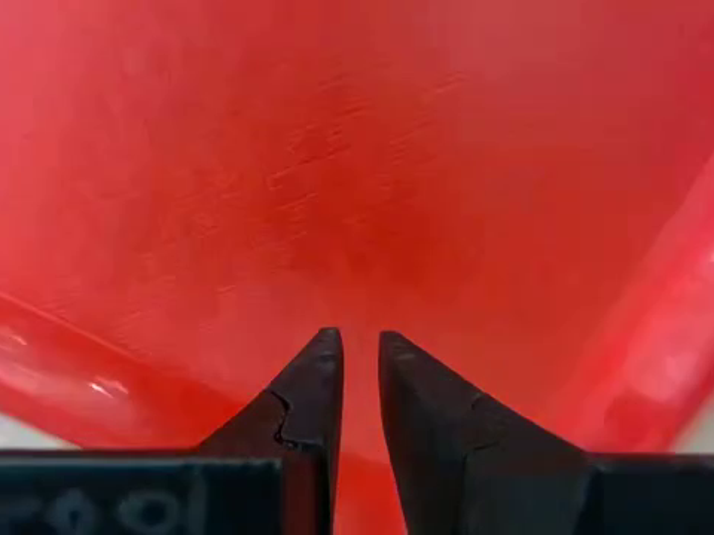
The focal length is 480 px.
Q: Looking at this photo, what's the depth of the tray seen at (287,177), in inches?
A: About 5.1 in
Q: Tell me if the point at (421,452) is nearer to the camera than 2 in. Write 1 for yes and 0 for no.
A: 0
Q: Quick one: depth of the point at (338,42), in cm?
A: About 12.1 cm
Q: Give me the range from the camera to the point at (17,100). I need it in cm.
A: About 12.1 cm
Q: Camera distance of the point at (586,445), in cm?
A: About 15.2 cm
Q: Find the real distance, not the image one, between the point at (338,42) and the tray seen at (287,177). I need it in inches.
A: About 1.4 in
